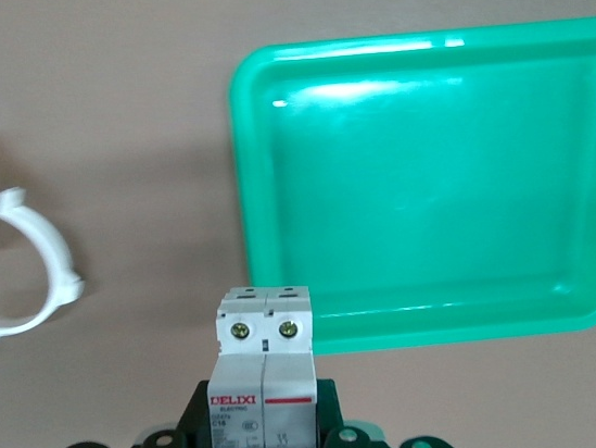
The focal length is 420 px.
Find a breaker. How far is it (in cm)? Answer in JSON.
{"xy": [263, 385], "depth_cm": 13.6}
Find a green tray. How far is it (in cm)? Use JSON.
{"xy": [436, 178], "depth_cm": 37.3}
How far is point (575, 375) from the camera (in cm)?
44.0
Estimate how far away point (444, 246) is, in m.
0.393
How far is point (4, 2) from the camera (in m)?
0.318
